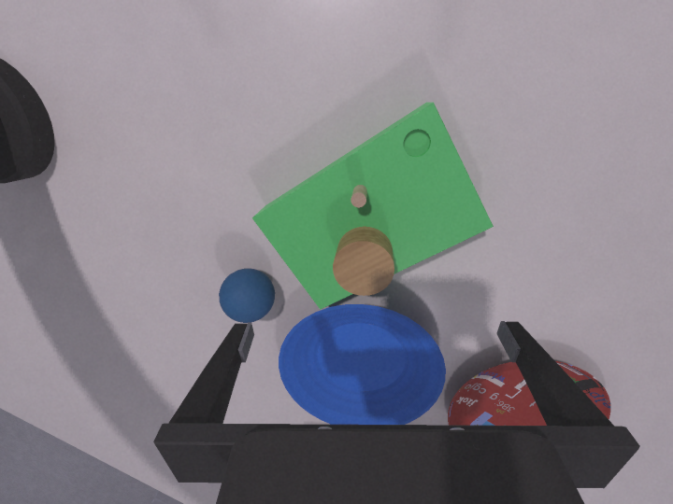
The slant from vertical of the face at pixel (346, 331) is 90 degrees.
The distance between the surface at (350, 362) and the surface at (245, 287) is 12 cm.
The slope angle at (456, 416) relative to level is 29 degrees.
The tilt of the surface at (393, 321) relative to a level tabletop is 34 degrees.
